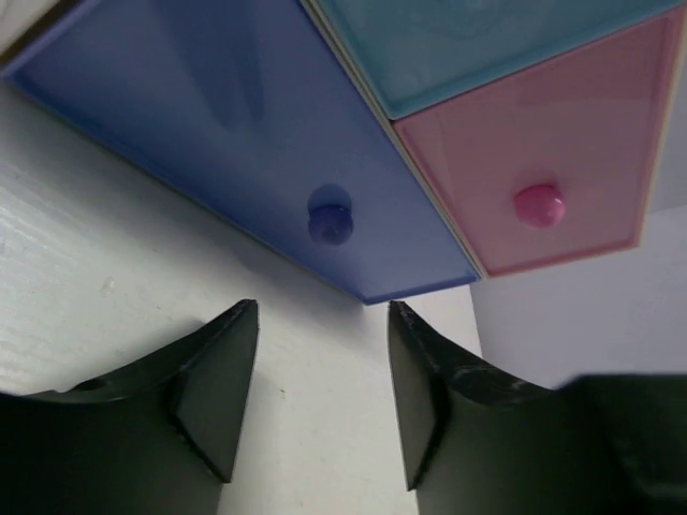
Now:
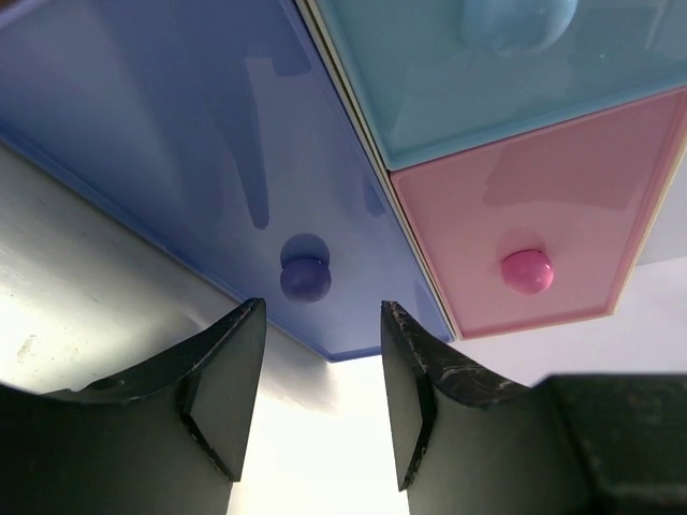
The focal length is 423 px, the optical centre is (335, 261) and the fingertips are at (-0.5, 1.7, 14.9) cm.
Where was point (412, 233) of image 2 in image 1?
[423, 177]
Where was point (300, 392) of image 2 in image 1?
[340, 331]
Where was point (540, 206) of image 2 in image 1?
[544, 143]
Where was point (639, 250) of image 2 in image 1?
[653, 177]
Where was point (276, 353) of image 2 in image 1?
[315, 296]
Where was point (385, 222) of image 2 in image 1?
[400, 168]
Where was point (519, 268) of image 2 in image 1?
[530, 204]
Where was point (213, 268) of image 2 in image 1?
[251, 221]
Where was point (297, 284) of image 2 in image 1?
[323, 231]
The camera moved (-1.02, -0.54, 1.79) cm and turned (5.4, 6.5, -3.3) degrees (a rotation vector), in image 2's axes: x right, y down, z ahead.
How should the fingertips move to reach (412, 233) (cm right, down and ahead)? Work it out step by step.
In image 1: (423, 177)
Lens distortion: small
Without the rotation = (423, 177) rotated by (-5.4, -6.5, 3.3) degrees = (376, 223)
Shift in x = 376 - 412 = -36 px
Pixels from centre = 376 - 335 = 41 px
Depth = (focal length * move right - pixels from centre * move ahead) / shift = (423 * (-1.02) - 41 * 1.79) / (-36) = (-431.46 - 73.39) / (-36) = -504.85 / (-36) = 14.0 cm
Right of the camera = (x - centre x) * depth / focal length = (412 - 335) * 14.0 / 423 = 2.5 cm
Down from the camera = (y - centre y) * depth / focal length = (233 - 261) * 14.0 / 423 = -0.9 cm
From the fingertips = (right, down, depth) - fingertips = (2.5, -0.9, 14.0) - (-0.5, 1.7, 14.9) = (3.0, -2.6, -0.9) cm
Between the fingers? no
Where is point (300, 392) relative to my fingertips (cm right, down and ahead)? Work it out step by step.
In image 1: (340, 331)
Lens distortion: small
Without the rotation = (340, 331) rotated by (-5.4, -6.5, 3.3) degrees = (286, 372)
Shift in y = 372 - 392 = -20 px
Pixels from centre = 372 - 261 = 111 px
Depth = (focal length * move down - pixels from centre * move ahead) / shift = (423 * (-0.54) - 111 * 1.79) / (-20) = (-228.42 - 198.69) / (-20) = -427.11 / (-20) = 21.4 cm
Right of the camera = (x - centre x) * depth / focal length = (300 - 335) * 21.4 / 423 = -1.8 cm
Down from the camera = (y - centre y) * depth / focal length = (392 - 261) * 21.4 / 423 = 6.6 cm
From the fingertips = (right, down, depth) - fingertips = (-1.8, 6.6, 21.4) - (-0.5, 1.7, 14.9) = (-1.3, 4.9, 6.5) cm
Between the fingers? no
